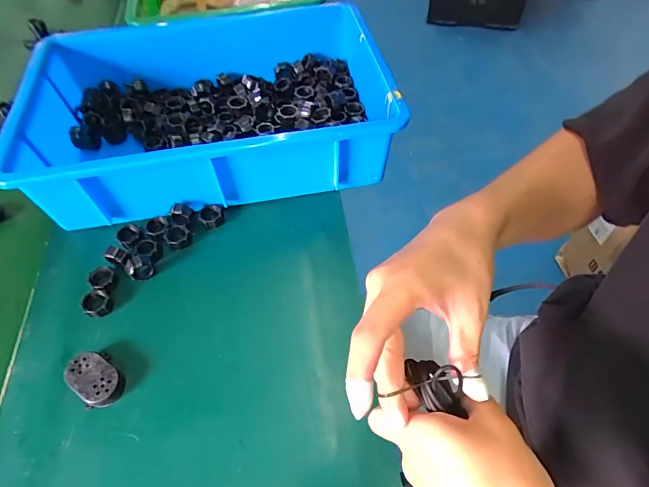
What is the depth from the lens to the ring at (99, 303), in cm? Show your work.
Edge pixels: (80, 303), (114, 303)
Actual size across the line of sight ≈ 3.3 cm
Apparent size = 114 - 80 = 34 px
Focal length ≈ 380 px
Distance from the camera = focal length * actual size / apparent size = 380 * 3.3 / 34 = 36.9 cm
